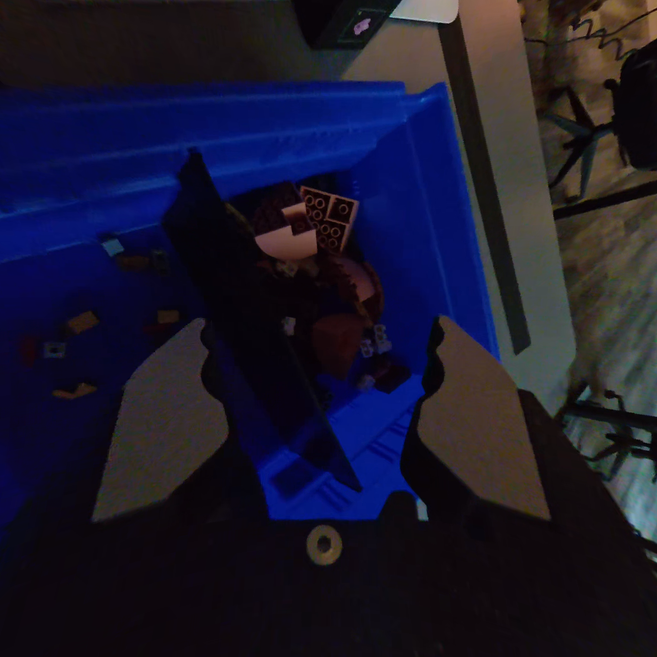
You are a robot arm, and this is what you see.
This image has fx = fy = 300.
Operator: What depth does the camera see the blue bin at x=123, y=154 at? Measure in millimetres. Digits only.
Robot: 111
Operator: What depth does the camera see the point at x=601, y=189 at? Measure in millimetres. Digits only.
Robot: 2278
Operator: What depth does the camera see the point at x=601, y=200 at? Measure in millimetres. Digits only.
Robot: 1479
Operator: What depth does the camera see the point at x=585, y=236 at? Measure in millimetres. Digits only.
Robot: 2169
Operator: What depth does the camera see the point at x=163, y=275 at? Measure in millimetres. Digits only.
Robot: 182
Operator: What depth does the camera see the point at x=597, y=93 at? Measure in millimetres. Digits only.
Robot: 2237
